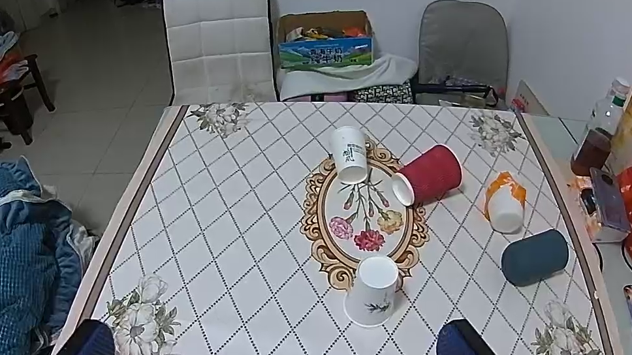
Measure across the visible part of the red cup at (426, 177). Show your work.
Real size ≈ 8.0 cm
Opposite edges: (414, 159), (440, 198)
Size in pixels = √((440 − 414)² + (198 − 159)²) = 47 px
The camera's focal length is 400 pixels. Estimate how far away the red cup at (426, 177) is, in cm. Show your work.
Depth = focal length × real size ÷ size in pixels = 400 × 8.0 ÷ 47 = 68.1 cm
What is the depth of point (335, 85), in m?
1.387
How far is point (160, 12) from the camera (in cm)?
355.5
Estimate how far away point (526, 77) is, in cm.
127.0
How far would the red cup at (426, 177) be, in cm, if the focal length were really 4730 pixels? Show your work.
Depth = focal length × real size ÷ size in pixels = 4730 × 8.0 ÷ 47 = 805.1 cm
